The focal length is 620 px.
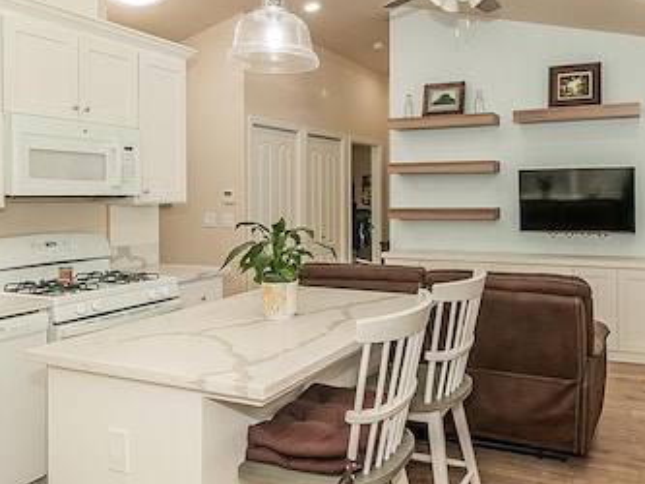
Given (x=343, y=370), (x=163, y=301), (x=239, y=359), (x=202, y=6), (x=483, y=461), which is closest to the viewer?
(x=239, y=359)

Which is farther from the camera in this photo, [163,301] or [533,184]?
[533,184]

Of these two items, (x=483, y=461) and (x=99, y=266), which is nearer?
(x=483, y=461)

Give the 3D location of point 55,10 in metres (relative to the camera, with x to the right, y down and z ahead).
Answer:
(-1.36, -1.21, 3.41)

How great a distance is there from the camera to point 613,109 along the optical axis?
4.78 metres

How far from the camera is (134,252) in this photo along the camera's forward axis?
4467 mm

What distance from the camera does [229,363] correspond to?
72.9 inches

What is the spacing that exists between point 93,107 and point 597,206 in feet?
12.5

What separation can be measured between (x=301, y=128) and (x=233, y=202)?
1.20 metres

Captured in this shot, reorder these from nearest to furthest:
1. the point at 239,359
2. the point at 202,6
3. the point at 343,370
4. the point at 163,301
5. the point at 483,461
the point at 239,359, the point at 343,370, the point at 483,461, the point at 163,301, the point at 202,6

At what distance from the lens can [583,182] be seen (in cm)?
496

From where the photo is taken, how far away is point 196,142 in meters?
5.82

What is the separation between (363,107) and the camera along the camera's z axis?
7615 millimetres

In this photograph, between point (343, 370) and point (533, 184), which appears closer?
point (343, 370)

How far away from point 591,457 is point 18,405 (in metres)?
2.71

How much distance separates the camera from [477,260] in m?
5.35

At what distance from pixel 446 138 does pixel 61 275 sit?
358cm

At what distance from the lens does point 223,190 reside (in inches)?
225

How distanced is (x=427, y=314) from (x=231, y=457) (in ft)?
2.38

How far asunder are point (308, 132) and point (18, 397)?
4142 millimetres

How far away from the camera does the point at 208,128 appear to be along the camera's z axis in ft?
18.8

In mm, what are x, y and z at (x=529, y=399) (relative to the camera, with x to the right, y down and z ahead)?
(1015, 770, 2943)

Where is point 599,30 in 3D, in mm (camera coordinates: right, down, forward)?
(2372, -1822, 4932)
